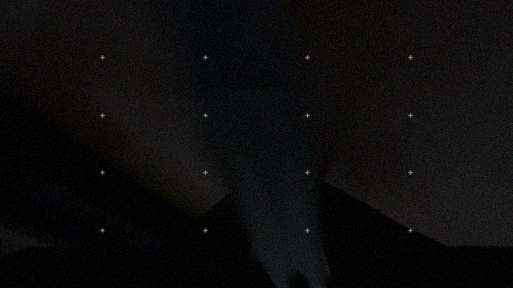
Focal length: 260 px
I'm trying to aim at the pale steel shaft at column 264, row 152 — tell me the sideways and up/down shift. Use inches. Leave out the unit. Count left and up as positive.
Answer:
+0.3, +0.7
